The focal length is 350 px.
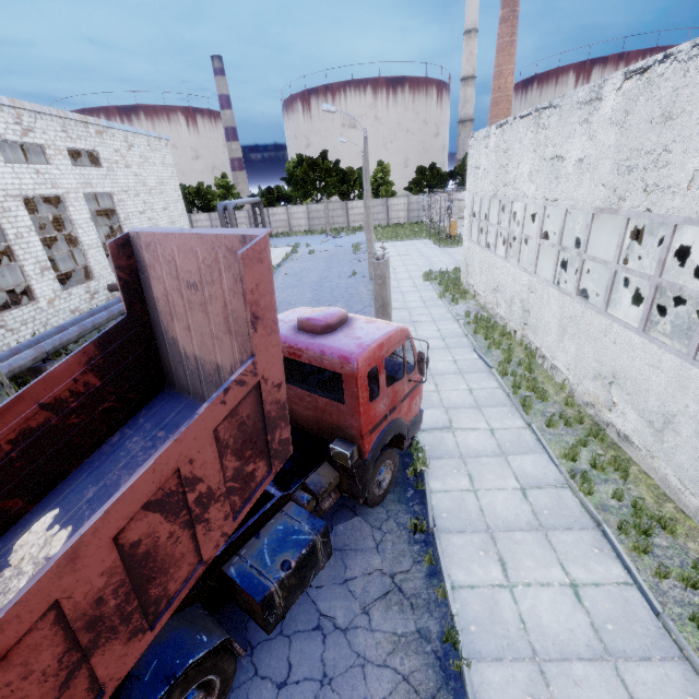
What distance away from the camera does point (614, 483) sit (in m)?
7.50

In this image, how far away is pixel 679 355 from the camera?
6.72 meters

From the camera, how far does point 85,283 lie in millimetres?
22000

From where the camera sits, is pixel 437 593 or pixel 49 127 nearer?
pixel 437 593

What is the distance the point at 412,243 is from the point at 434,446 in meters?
30.9

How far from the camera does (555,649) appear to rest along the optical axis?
5012 mm

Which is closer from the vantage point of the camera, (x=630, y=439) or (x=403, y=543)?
(x=403, y=543)

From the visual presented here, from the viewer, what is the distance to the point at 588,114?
29.2 ft

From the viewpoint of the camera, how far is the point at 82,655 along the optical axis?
286cm

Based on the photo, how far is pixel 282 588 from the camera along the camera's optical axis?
479 centimetres

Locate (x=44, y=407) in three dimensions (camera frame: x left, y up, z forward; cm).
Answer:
(416, -80, 476)

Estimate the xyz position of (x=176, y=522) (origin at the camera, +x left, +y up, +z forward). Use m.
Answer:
(1.65, -1.65, 3.32)

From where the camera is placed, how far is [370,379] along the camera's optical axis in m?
8.19

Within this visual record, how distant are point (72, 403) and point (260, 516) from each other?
319 cm

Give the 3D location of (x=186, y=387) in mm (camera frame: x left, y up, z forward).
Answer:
(2641, -609, 5652)

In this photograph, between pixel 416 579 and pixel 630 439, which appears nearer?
pixel 416 579

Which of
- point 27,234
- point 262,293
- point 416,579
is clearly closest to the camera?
point 262,293

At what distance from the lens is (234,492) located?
12.6 ft

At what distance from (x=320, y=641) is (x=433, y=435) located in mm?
5279

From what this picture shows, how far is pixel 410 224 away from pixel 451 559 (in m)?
47.0

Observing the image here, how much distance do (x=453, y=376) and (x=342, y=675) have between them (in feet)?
28.6

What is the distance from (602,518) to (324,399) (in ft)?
19.3

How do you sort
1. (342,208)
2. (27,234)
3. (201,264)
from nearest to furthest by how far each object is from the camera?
1. (201,264)
2. (27,234)
3. (342,208)
